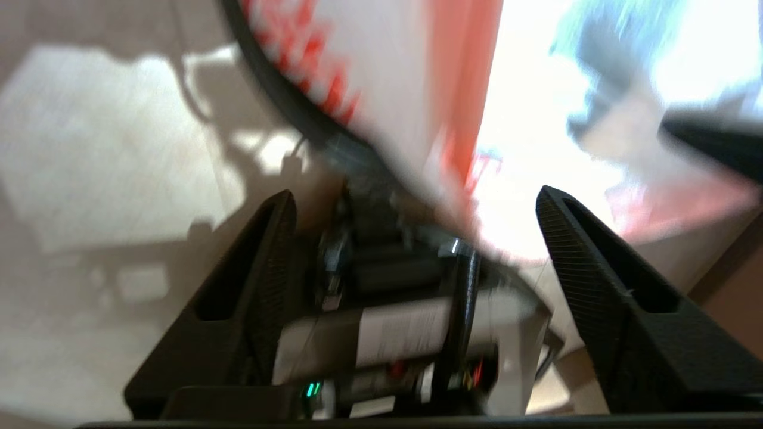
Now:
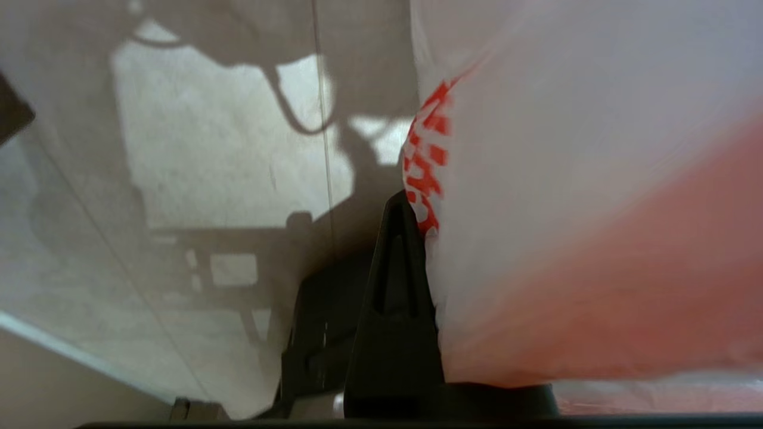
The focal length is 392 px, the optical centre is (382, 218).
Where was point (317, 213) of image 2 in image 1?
[215, 222]
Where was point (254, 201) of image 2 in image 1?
[153, 216]
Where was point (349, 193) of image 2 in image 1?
[242, 200]
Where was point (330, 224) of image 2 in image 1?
[229, 230]
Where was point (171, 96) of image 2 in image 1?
[56, 126]
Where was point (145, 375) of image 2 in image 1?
[60, 406]
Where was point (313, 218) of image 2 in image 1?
[213, 227]
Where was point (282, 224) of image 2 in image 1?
[184, 235]
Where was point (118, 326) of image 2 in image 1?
[23, 358]
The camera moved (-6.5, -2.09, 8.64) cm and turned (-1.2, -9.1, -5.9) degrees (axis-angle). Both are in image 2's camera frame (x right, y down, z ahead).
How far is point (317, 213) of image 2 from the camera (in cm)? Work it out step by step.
Match in image 1: (215, 222)
Lens distortion: small
Corrected for the turn = (215, 222) rotated by (1.2, 9.1, 5.9) degrees = (285, 201)
Parallax in x = 285 − 317 = -32 px
Pixels from centre = 285 − 382 = -97 px
Depth = (focal length × move right − pixels from centre × move ahead) ÷ parallax = (392 × (-6.5) − (-97) × 8.64) ÷ (-32) = (-2548 − (-838.08)) ÷ (-32) = -1709.92 ÷ (-32) = 53.4 cm
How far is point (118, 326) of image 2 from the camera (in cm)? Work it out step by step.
Match in image 1: (23, 358)
Lens distortion: small
Corrected for the turn = (23, 358) rotated by (1.2, 9.1, 5.9) degrees = (115, 303)
Parallax in y = 303 − 326 = -23 px
Pixels from centre = 303 − 218 = 85 px
Depth = (focal length × move down − pixels from centre × move ahead) ÷ parallax = (392 × (-2.09) − 85 × 8.64) ÷ (-23) = (-819.28 − 734.4) ÷ (-23) = -1553.68 ÷ (-23) = 67.6 cm
